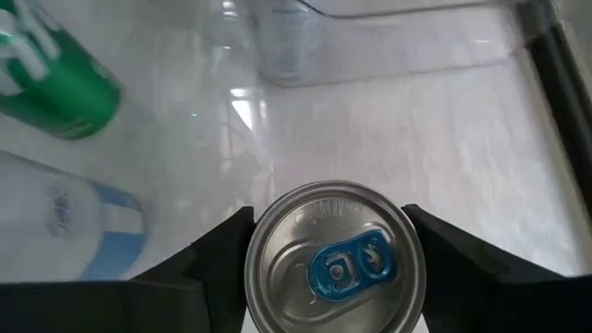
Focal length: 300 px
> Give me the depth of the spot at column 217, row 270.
~6.5 cm
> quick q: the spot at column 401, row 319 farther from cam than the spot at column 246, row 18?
Nope
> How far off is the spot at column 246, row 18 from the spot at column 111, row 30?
~11.3 cm
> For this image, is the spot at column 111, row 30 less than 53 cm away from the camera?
Yep
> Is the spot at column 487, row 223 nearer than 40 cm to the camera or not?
Yep
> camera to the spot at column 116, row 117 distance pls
~22.9 cm
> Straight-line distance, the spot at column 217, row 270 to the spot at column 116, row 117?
~21.5 cm
